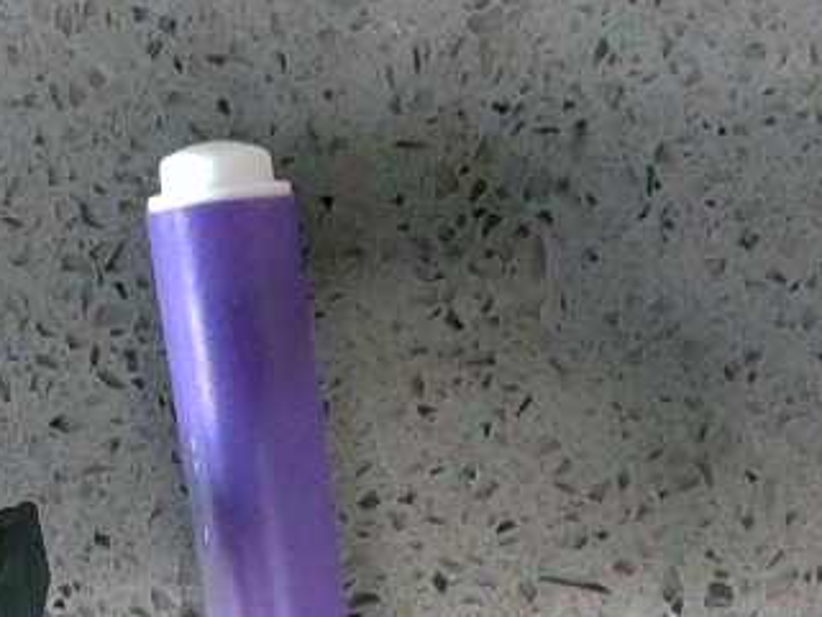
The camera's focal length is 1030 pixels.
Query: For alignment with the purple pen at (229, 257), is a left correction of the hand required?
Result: Yes.
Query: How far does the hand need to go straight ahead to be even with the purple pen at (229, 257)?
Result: About 1.4 cm, forward only.
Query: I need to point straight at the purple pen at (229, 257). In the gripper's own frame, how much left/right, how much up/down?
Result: Shift 2.1 cm to the left and 2.5 cm up.
